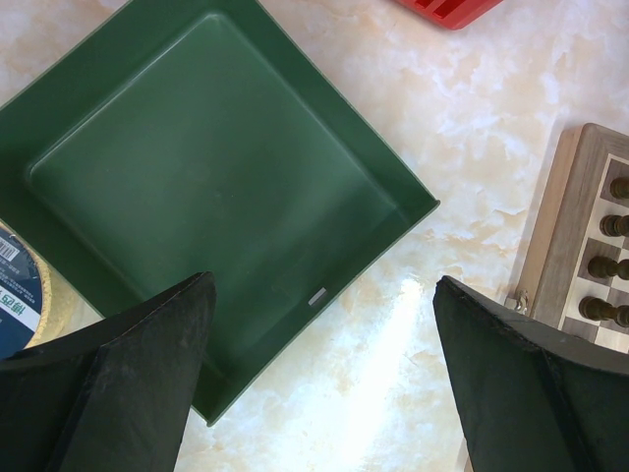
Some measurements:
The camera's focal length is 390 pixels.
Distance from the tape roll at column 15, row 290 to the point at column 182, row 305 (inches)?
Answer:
6.5 inches
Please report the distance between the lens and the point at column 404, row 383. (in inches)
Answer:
11.5 inches
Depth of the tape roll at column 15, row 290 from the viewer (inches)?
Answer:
8.5 inches
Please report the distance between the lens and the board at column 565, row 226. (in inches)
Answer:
11.1 inches
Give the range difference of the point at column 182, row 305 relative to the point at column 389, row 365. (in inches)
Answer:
-6.8 inches
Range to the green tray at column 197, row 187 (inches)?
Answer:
10.5 inches
